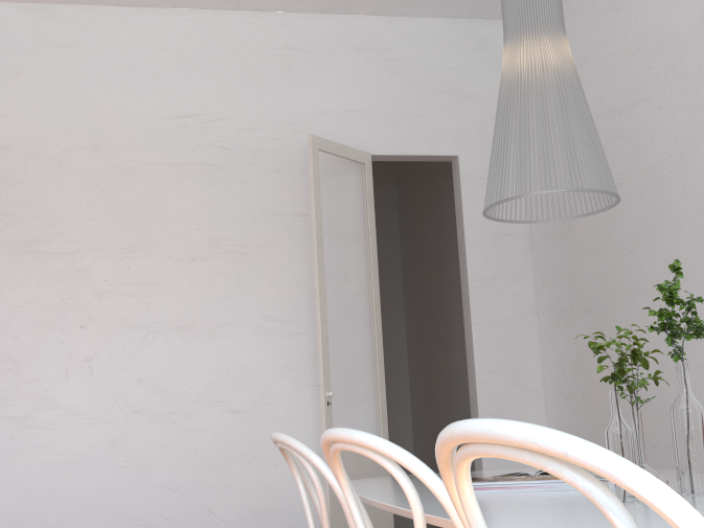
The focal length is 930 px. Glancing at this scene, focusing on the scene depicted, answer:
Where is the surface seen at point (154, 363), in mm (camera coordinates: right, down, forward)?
(-865, 435, 4018)

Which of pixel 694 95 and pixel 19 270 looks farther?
pixel 19 270

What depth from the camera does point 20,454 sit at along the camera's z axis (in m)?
3.83

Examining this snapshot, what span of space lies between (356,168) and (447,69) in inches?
29.2

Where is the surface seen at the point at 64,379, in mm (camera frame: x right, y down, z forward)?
(-1234, 493, 3922)

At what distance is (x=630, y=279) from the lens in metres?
3.63

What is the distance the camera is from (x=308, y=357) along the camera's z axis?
418 centimetres

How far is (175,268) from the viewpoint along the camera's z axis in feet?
13.5

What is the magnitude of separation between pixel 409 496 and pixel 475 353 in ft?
9.97

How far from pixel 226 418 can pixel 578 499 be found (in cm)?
256

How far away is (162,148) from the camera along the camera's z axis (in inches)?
166

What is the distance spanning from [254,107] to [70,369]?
1.47 m

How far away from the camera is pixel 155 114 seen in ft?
13.9

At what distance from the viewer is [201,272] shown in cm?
414

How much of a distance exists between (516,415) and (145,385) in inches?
67.1

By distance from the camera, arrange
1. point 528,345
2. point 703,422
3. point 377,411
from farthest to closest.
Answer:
point 528,345 → point 377,411 → point 703,422

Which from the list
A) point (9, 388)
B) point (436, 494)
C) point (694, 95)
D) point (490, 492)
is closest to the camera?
point (436, 494)

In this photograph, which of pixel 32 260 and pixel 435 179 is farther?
pixel 435 179

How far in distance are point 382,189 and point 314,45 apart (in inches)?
94.1

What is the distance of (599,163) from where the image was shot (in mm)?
1975

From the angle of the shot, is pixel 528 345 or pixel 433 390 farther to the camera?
pixel 433 390

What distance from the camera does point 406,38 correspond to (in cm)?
458

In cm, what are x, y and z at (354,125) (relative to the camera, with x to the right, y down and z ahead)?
(1, -66, 443)
